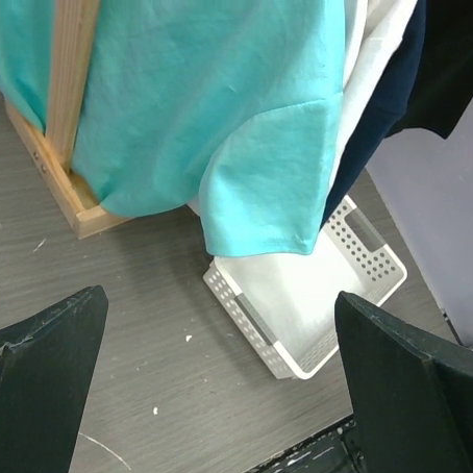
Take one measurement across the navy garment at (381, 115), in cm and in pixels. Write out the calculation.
Actual size ≈ 17.8 cm
Edges: (335, 210), (424, 31)
Apparent size = √((424 - 335)² + (210 - 31)²) = 200 px
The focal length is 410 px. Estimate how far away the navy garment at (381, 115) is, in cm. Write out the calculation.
Distance = focal length · actual size / apparent size = 410 · 17.8 / 200 = 36.5 cm
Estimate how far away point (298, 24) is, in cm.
26.6
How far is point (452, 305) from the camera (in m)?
0.849
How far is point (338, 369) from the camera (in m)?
0.654
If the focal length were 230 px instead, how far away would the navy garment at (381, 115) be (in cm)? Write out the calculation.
Distance = focal length · actual size / apparent size = 230 · 17.8 / 200 = 20.5 cm
